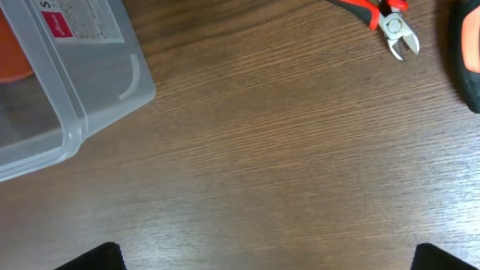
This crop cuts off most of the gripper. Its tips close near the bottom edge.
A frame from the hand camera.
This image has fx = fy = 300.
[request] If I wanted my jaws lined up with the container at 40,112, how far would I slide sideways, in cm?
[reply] About 20.2 centimeters left.
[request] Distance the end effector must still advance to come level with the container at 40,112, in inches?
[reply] Around 7.1 inches forward.
